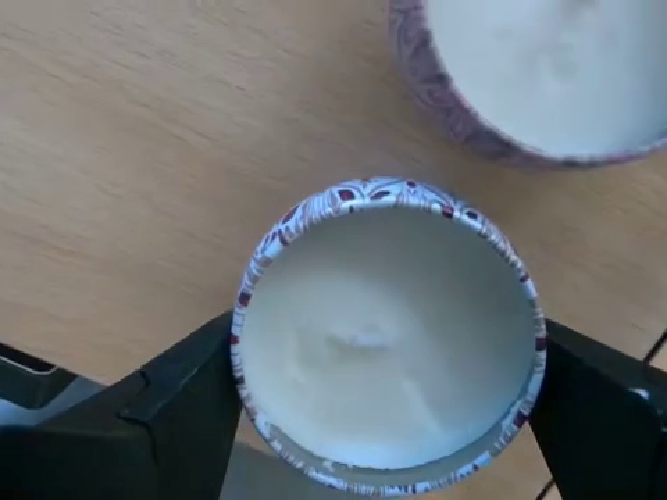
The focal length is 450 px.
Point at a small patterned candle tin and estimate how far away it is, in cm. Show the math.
Position in the image: (386, 334)
Opposite edges: (244, 409), (524, 269)
Size in the image = √((524 − 244)² + (409 − 269)²) = 313 px
True size ≈ 5.8 cm
Depth = focal length × true size ÷ size in the image = 450 × 5.8 ÷ 313 = 8.3 cm
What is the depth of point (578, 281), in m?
0.117
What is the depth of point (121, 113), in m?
0.106
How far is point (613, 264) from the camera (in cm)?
11.6
